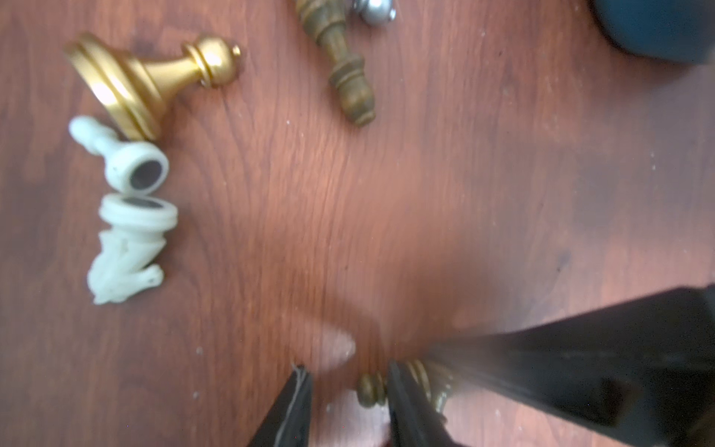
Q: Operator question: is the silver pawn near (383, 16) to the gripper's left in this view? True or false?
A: false
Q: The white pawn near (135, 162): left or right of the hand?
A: left
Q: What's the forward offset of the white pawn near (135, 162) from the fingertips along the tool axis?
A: approximately 0.8 centimetres
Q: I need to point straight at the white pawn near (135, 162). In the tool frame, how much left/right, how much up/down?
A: left: 6.1 centimetres; up: 7.1 centimetres
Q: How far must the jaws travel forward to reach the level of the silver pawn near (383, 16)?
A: approximately 5.8 centimetres
